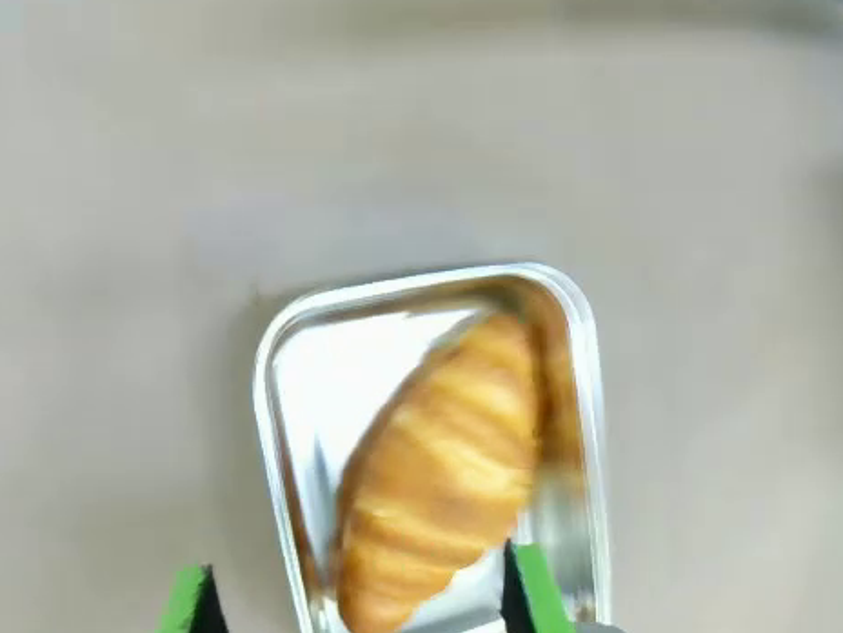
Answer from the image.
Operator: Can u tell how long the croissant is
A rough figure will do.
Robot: 13 centimeters
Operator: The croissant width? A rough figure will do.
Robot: 7 centimeters
